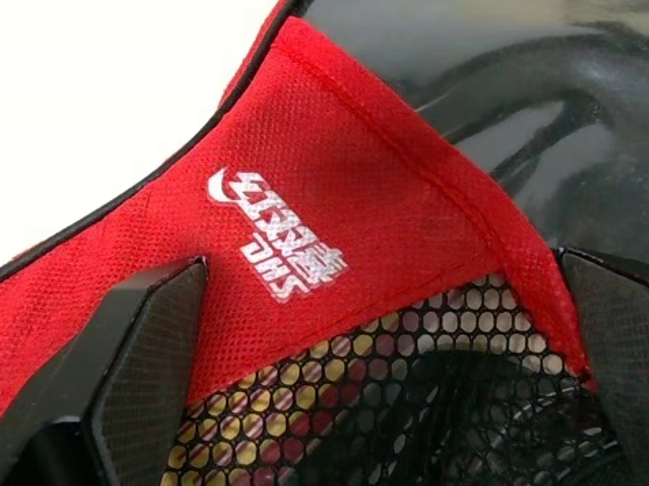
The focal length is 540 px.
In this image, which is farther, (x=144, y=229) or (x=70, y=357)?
(x=144, y=229)

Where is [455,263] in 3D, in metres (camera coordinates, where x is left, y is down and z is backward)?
(-0.026, 0.004, -0.106)

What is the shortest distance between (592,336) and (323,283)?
0.048m

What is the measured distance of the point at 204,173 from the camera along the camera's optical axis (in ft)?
0.375

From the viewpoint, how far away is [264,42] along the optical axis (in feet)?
0.434

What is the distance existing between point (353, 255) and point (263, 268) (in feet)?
0.059

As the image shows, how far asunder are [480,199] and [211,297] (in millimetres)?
54

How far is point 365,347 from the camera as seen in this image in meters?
0.103

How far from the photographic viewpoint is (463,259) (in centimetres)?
10.6

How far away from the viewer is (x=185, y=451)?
0.326 feet

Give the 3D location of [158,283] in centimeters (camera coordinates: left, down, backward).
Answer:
(2.5, 0.6, -8.1)

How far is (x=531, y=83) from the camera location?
0.116 m

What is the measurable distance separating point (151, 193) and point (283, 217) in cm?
3.0

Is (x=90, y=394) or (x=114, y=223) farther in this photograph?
(x=114, y=223)

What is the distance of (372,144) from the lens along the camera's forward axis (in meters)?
0.105

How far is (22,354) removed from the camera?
10.5 centimetres

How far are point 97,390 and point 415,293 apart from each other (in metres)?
0.064

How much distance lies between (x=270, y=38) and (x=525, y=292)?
8.5 centimetres

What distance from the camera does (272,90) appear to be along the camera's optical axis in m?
0.119

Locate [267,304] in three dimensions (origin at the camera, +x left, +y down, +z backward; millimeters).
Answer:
(11, 12, -104)

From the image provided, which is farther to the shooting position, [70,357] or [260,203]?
[260,203]
